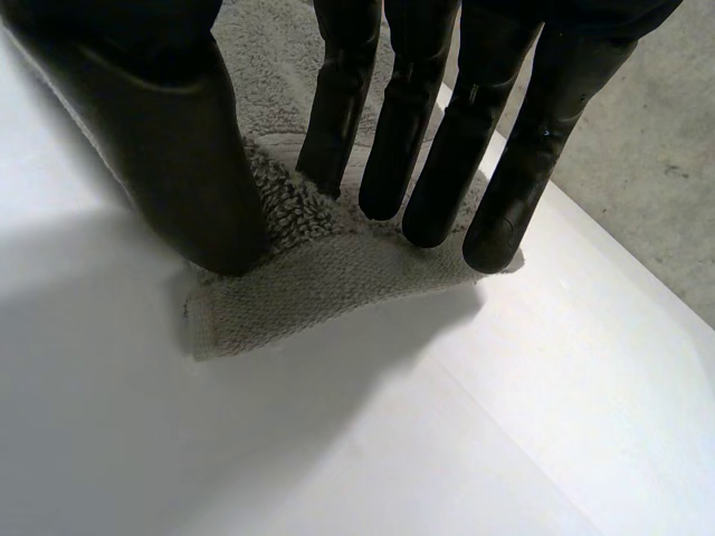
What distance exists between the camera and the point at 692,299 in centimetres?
57.9

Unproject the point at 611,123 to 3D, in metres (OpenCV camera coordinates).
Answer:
(0.336, -0.184, 0.568)

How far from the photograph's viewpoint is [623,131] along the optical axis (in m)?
0.564

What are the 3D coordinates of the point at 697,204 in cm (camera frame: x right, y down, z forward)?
(43.2, -7.5, 54.8)

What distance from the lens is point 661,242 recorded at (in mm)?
577

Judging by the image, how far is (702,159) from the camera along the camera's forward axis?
53.4cm

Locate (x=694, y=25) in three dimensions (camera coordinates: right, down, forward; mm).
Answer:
(393, -276, 504)

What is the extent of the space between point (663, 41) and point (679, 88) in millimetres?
59

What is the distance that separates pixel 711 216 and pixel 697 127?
0.363ft

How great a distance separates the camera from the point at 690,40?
509 mm

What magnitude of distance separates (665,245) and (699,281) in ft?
0.208

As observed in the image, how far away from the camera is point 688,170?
54.2cm

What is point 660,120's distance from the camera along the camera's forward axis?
21.35 inches

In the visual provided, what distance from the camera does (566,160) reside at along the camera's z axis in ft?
1.982

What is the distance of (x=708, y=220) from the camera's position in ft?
1.794
